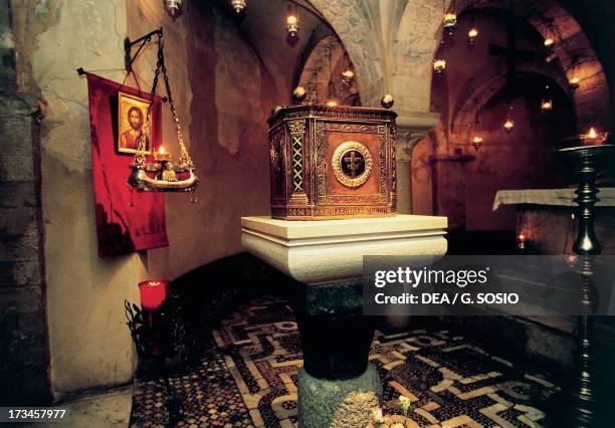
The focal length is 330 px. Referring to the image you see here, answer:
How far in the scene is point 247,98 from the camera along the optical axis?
22.1 feet

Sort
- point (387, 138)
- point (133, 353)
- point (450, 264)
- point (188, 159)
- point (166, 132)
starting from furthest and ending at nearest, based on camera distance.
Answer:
point (450, 264), point (166, 132), point (133, 353), point (188, 159), point (387, 138)

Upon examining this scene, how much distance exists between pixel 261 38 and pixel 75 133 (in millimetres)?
4973

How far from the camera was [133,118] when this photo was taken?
319 cm

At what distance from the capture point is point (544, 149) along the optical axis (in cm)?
1265

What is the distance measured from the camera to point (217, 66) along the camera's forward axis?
19.3 feet

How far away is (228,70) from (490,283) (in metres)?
5.77

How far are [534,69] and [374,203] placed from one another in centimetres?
1095

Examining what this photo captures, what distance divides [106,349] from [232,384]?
50.0 inches

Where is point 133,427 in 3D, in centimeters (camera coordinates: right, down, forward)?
(-138, 169, 261)

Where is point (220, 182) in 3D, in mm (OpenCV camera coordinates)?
(-1548, -564, 5867)

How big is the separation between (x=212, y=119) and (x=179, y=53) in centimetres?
117

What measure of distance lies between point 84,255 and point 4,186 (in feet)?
2.80

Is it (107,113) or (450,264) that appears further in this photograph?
(450,264)

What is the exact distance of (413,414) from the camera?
2.72 metres

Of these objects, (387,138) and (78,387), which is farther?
(78,387)

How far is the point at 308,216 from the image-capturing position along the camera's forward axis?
1.59 m

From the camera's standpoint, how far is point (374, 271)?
1476 mm

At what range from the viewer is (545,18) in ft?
22.5

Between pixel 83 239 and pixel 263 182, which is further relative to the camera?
pixel 263 182

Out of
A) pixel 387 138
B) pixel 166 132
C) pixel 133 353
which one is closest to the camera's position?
pixel 387 138

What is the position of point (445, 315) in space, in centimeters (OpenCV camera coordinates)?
(197, 145, 470)

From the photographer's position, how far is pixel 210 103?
561 cm
